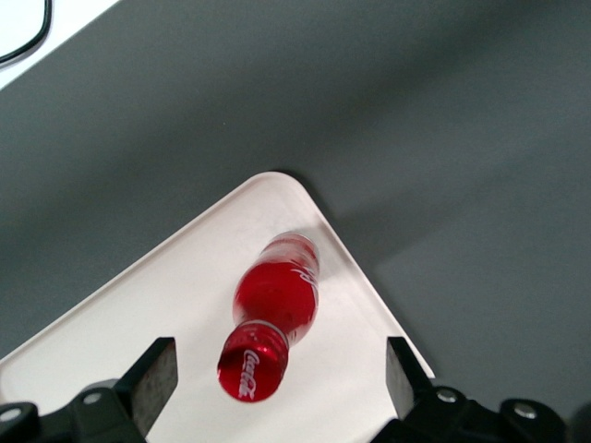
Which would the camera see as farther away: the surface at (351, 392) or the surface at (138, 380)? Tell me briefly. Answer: The surface at (351, 392) is deeper.
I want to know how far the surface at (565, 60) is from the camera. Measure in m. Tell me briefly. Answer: Close to 0.289m.
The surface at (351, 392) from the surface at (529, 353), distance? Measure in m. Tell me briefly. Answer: Best guess: 0.167m.
